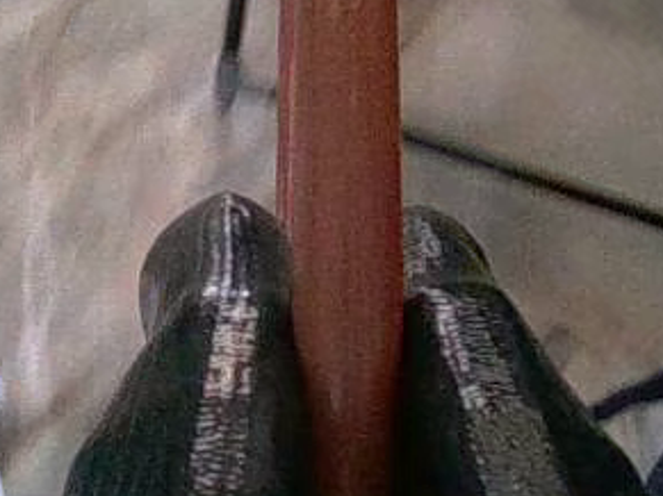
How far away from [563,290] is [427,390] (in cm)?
81.9

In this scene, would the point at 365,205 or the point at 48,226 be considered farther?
the point at 48,226

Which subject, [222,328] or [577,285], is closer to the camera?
[222,328]

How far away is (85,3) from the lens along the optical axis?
91.5cm

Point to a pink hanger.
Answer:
(347, 12)

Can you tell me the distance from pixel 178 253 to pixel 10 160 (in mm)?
826

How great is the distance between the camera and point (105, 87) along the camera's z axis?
2.911 feet

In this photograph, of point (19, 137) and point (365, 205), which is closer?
point (365, 205)

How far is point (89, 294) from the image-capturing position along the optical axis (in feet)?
2.685

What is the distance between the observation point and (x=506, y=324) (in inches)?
2.90

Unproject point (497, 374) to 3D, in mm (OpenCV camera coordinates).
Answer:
(12, 9, 68)

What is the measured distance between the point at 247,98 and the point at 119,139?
13.1 cm

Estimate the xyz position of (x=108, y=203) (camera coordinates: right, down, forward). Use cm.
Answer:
(-21.0, -4.2, 84.9)

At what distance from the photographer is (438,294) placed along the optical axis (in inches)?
2.95

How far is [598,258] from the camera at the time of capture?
2.861ft

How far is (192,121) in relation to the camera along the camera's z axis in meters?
0.884

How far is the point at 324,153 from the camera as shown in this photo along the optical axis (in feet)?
0.249
